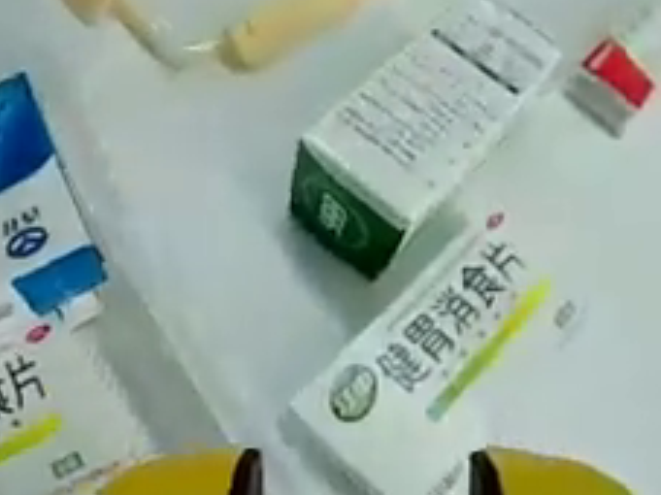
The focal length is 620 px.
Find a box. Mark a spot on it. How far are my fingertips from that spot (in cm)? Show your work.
Where the fingertips would meet: at (417, 431), depth: about 12.8 cm
Box: at (426, 117), depth: about 22.4 cm
Ahead = object depth - fingertip depth = 22.4 - 12.8 = 9.6 cm
Right of the fingertips: about 1.1 cm
Down from the fingertips: about -7.8 cm
Straight-line distance = sqrt(ahead^2 + right^2 + down^2) = sqrt(9.6^2 + 1.1^2 + (-7.8)^2) = 12.4 cm
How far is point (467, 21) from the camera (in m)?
0.257
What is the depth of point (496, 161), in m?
0.285
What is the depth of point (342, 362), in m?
0.195
